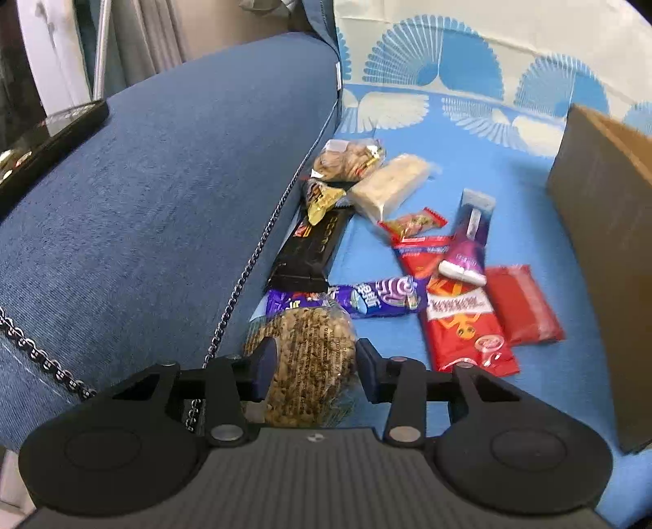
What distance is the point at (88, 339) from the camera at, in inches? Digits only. 3.4
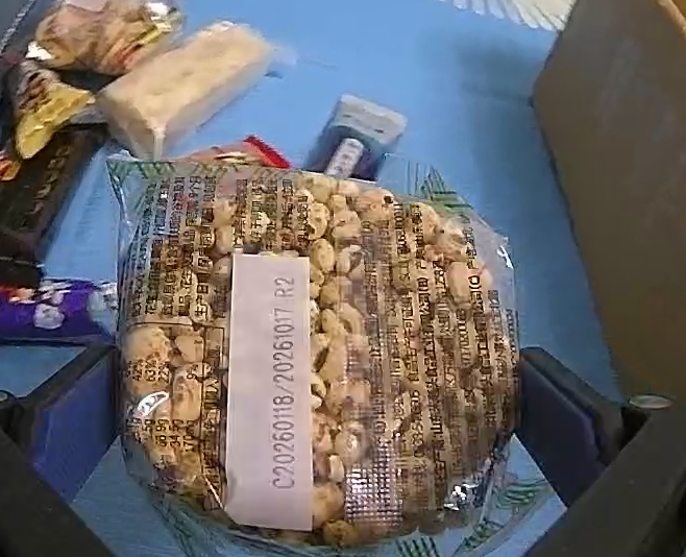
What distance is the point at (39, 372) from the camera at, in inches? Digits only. 10.8
